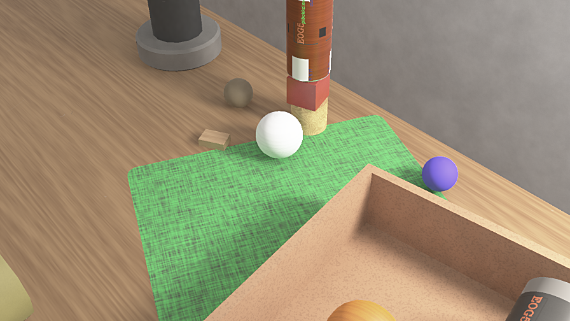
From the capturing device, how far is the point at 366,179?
1.978 feet

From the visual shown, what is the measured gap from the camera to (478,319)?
0.560m

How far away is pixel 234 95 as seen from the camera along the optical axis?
0.795 meters

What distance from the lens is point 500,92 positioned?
109.9cm

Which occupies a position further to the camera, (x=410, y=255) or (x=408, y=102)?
(x=408, y=102)

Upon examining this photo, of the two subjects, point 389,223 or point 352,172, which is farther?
point 352,172

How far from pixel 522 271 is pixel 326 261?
0.183 metres

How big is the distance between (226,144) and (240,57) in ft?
0.707

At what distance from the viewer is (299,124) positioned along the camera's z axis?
721mm

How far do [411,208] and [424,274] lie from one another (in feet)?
0.220

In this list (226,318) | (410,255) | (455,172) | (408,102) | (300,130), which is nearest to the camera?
(226,318)

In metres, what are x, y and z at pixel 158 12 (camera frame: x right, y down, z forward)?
(-0.179, -0.210, 0.861)

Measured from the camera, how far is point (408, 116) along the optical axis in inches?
51.51

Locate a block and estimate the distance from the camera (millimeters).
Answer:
[214,139], 752 millimeters

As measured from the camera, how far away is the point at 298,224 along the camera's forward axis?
0.657 metres

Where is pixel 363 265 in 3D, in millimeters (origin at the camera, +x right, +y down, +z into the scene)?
(79, 106, 609)

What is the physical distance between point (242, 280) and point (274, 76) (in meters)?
0.369

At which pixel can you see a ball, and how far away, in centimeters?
(439, 174), 66.8 centimeters

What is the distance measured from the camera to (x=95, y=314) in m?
0.573
